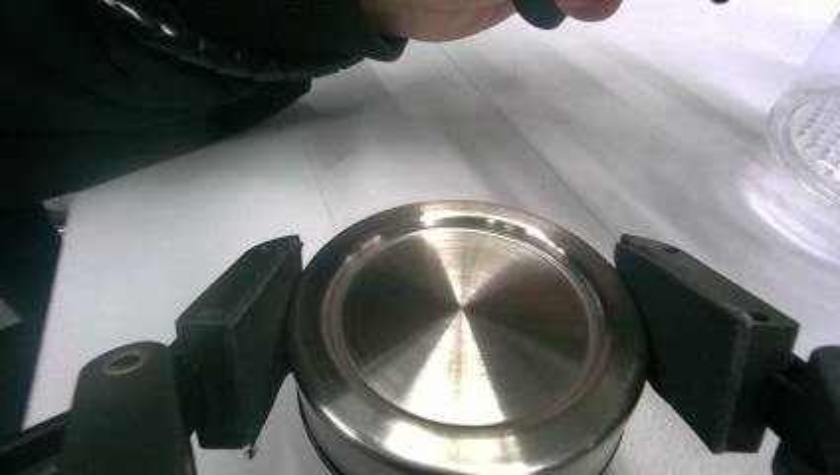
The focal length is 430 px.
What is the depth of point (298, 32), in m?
0.161
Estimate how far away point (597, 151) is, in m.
0.186
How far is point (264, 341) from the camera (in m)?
0.074
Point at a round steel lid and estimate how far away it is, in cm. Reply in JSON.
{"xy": [468, 335], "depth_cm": 7.8}
